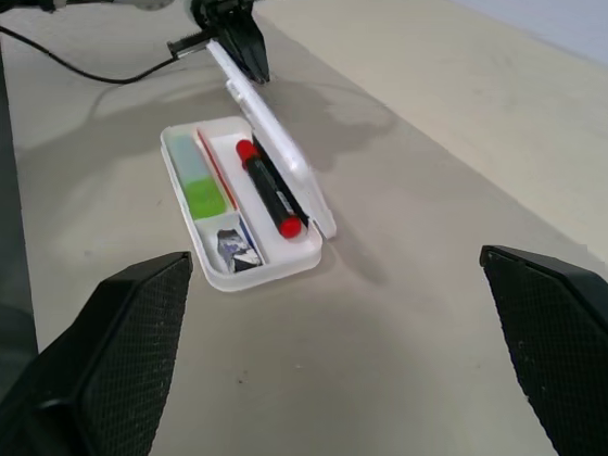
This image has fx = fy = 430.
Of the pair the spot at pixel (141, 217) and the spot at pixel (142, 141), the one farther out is the spot at pixel (142, 141).
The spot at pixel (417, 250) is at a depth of 33.3cm.
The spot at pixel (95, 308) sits 6.9cm from the camera.
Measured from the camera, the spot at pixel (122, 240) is 32.5cm away.
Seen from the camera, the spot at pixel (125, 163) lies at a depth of 39.4cm.
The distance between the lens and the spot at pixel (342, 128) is 46.2cm.
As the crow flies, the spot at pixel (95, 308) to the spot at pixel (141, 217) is 29.4cm.
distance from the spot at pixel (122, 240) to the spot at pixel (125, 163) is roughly 10.1cm
